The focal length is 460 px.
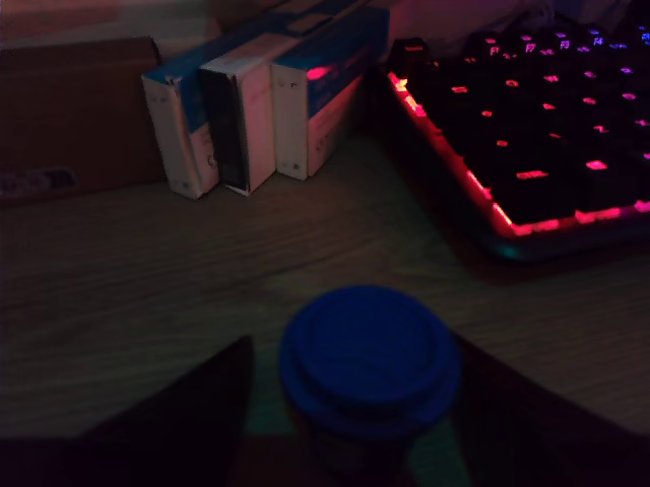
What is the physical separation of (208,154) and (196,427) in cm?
12.8

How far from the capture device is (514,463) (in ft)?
0.28

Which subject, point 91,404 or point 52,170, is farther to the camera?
point 52,170

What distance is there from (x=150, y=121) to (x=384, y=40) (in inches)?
5.02

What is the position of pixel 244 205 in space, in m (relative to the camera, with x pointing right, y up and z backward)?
(-0.036, 0.018, -0.195)

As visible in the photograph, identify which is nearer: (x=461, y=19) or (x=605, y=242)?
(x=605, y=242)

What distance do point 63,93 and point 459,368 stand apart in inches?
6.59

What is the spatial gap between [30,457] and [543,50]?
0.24 meters

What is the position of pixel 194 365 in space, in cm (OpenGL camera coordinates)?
(-3.9, -3.5, -13.5)

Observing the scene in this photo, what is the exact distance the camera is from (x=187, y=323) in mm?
147

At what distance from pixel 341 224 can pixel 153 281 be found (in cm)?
7.4

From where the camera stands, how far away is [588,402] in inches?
4.99

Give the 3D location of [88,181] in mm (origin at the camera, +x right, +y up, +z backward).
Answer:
(-101, 28, -194)

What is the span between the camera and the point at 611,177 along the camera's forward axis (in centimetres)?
15.2

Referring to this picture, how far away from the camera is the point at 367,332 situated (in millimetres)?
92

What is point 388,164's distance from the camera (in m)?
0.22

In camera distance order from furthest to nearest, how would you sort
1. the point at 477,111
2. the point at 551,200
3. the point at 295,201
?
the point at 295,201, the point at 477,111, the point at 551,200

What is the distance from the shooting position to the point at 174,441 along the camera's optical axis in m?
0.08

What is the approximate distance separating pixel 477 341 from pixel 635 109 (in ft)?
0.38

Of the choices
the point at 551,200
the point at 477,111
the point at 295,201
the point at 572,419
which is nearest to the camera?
the point at 572,419

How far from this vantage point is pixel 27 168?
0.600 ft

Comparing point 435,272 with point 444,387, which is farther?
point 435,272

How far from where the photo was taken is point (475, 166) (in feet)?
0.52
